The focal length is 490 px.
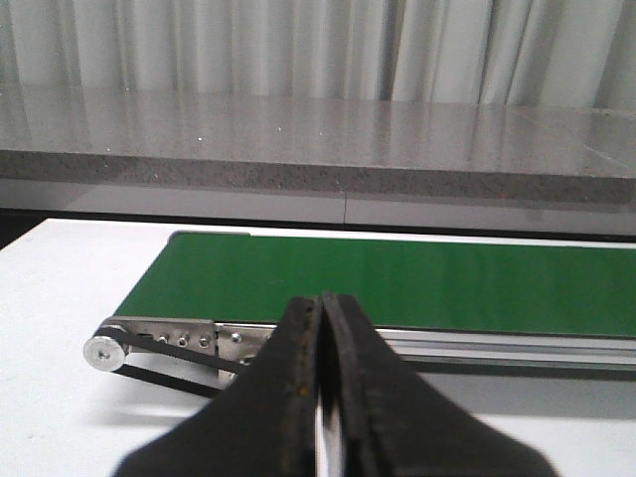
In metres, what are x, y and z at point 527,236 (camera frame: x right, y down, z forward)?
(0.285, 0.027, 0.669)

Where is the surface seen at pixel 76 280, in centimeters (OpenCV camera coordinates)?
(-26.1, 6.9, 52.7)

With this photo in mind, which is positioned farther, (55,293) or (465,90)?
(465,90)

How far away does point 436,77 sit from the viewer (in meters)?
1.20

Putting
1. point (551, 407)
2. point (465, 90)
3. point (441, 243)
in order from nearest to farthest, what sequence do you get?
point (551, 407) → point (441, 243) → point (465, 90)

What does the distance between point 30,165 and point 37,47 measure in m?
0.69

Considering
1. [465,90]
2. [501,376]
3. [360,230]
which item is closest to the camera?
[501,376]

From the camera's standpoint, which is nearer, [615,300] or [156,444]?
[156,444]

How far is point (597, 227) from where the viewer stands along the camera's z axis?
65.8cm

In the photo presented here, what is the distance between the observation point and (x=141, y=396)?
1.207 feet

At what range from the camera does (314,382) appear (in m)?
0.09

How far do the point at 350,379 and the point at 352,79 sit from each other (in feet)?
3.97

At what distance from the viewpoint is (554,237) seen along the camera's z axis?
2.193 ft

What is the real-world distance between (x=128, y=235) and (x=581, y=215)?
59.6 centimetres

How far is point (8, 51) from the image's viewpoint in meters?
1.17

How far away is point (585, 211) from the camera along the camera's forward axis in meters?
0.65

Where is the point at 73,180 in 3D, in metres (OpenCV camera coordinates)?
(-0.333, -0.049, 0.666)

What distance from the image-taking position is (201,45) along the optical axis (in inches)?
46.57

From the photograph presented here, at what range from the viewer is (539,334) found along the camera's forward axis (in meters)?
0.34

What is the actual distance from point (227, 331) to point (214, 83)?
3.297 feet

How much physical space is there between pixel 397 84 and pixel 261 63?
33.9 cm

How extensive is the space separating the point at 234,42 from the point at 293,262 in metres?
0.94

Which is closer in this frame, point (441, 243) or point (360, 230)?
point (441, 243)
